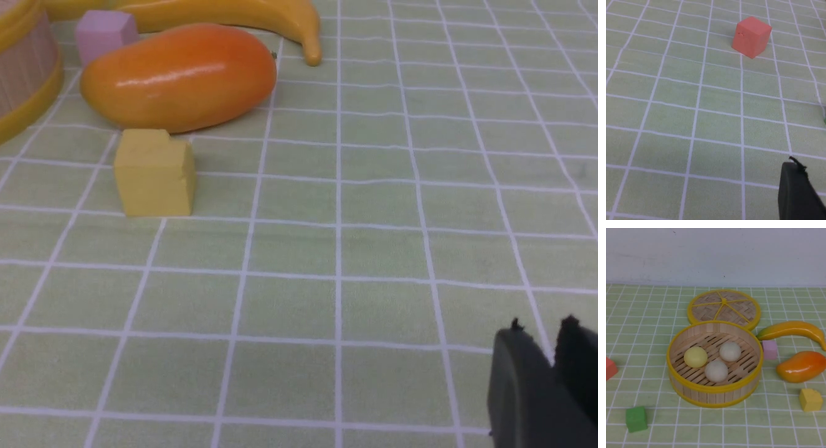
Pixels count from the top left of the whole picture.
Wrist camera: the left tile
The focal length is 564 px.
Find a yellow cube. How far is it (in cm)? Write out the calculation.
Pixel: (154, 172)
Opposite edges: (154, 129), (154, 216)
Size in pixels = 216 − 129 = 87 px
True size ≈ 4.9 cm
Distance = focal length × true size / size in pixels = 564 × 4.9 / 87 = 31.8 cm
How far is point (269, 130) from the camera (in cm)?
38.5
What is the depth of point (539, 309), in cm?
28.1
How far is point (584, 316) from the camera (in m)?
0.28
